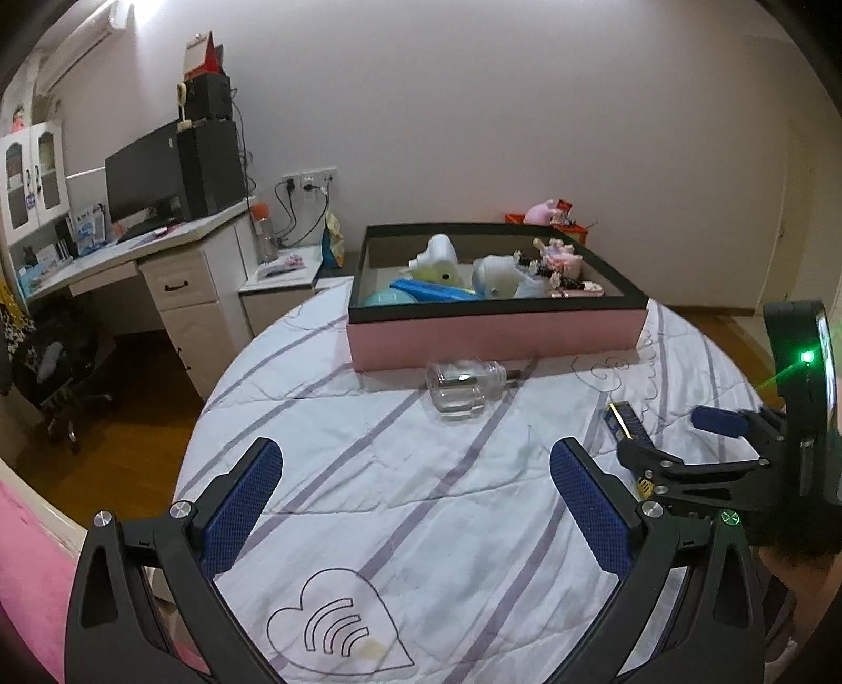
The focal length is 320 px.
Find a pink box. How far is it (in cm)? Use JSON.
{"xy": [396, 335], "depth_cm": 24.6}
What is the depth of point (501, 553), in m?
0.136
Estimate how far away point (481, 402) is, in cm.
22.5
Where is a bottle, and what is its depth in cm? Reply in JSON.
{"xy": [460, 388], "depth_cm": 22.8}
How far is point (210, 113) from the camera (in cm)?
76.1
